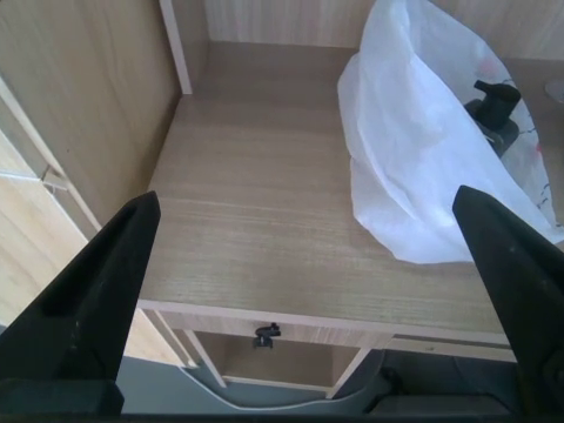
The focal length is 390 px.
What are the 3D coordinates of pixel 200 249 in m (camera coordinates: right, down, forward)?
(-0.090, 0.042, 0.427)

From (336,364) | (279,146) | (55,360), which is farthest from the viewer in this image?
(336,364)

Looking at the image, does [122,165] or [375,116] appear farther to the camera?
[122,165]

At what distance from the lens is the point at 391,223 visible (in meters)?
0.401

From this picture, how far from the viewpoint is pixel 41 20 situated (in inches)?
11.98

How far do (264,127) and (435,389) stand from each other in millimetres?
839

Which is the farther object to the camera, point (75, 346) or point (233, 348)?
point (233, 348)

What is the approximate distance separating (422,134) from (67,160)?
34.0 centimetres

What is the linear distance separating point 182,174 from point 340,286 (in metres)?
0.235

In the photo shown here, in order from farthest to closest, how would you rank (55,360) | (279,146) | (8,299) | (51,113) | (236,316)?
(8,299)
(279,146)
(236,316)
(51,113)
(55,360)

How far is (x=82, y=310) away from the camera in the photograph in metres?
0.080

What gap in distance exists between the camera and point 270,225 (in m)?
0.448

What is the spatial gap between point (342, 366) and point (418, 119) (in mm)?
540

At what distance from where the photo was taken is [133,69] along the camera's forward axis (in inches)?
17.78

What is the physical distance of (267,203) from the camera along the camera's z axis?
1.526ft

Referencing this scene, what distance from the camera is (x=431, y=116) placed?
0.383 m

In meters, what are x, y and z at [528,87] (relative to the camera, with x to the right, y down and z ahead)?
(0.370, -0.187, 0.605)

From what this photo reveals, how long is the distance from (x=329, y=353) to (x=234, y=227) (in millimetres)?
605

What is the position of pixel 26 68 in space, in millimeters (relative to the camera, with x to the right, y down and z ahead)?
(-198, -110, 296)

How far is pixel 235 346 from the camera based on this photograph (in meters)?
0.931

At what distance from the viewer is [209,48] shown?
641 mm

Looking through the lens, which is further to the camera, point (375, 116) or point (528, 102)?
point (528, 102)

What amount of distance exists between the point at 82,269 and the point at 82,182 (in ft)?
1.111
